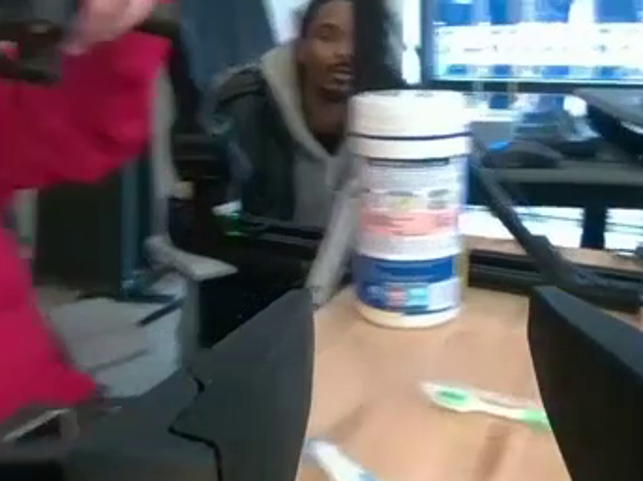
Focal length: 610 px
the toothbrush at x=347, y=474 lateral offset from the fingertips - 26 mm left.
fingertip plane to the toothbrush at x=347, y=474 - 186 mm.
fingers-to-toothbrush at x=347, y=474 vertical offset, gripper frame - 224 mm down.
